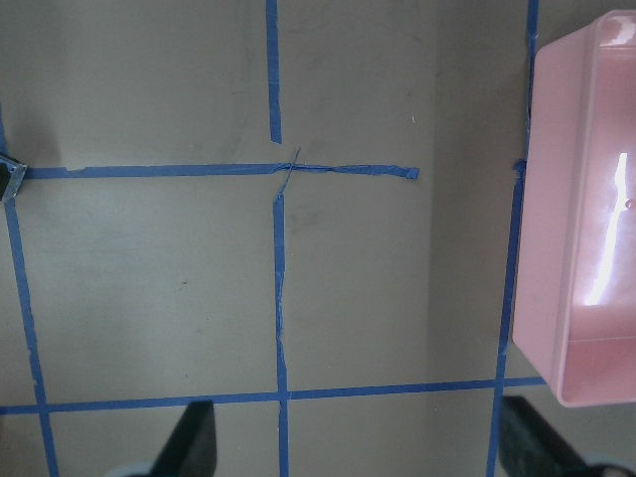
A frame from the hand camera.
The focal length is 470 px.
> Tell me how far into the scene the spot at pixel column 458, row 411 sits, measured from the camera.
Estimated at 51 centimetres.
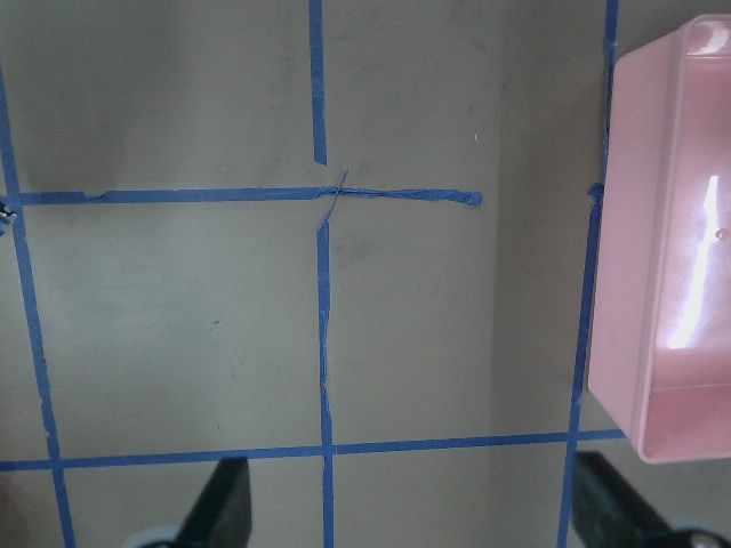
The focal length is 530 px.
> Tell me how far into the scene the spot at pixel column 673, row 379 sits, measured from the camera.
Estimated at 51 centimetres.
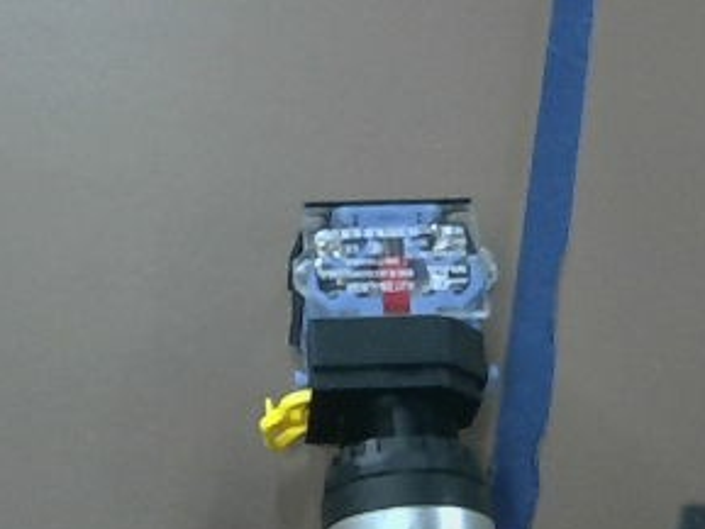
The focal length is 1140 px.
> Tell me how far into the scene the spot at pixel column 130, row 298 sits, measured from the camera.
Estimated at 23 centimetres.
